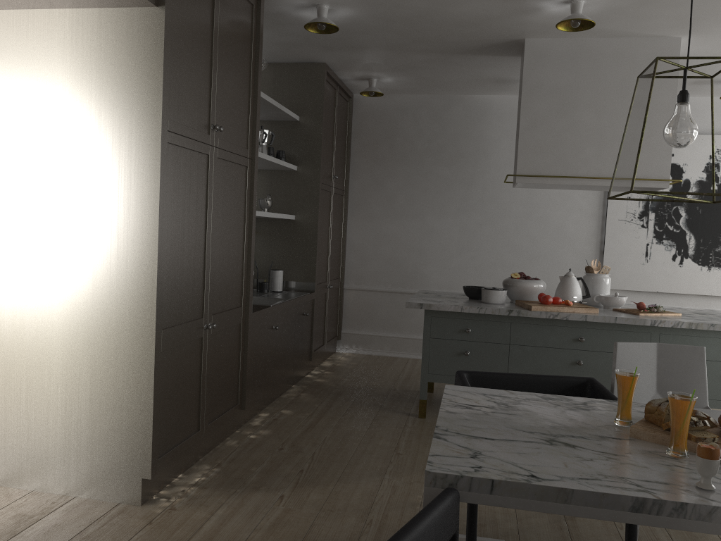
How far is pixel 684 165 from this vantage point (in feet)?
16.9

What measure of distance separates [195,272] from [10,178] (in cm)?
82

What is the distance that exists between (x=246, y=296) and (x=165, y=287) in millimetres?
886

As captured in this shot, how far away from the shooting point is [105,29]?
2.40m

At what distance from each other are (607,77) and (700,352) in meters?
1.99

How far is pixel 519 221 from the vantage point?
548 centimetres

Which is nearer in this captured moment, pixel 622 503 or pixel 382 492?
pixel 622 503

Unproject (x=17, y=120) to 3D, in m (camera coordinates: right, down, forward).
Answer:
(-1.36, -0.60, 2.49)

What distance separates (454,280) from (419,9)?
8.80 feet

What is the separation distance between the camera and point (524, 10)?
3.40 m

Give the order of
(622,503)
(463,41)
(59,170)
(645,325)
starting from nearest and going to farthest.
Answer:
(622,503), (59,170), (645,325), (463,41)

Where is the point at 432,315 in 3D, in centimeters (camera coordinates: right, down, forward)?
(44, 28, 380)

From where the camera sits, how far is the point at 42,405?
99.8 inches

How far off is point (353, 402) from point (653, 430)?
2.55m

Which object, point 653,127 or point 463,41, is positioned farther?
point 463,41

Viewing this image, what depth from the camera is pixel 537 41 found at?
12.7ft

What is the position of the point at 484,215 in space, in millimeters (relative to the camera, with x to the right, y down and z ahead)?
(1094, -483, 5528)

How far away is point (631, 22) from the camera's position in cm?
350

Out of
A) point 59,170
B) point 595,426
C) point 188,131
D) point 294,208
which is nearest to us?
point 595,426

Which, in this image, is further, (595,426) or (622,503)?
(595,426)

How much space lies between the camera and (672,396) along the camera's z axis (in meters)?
1.62

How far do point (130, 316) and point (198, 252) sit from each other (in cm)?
49

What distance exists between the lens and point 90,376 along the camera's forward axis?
2.49m
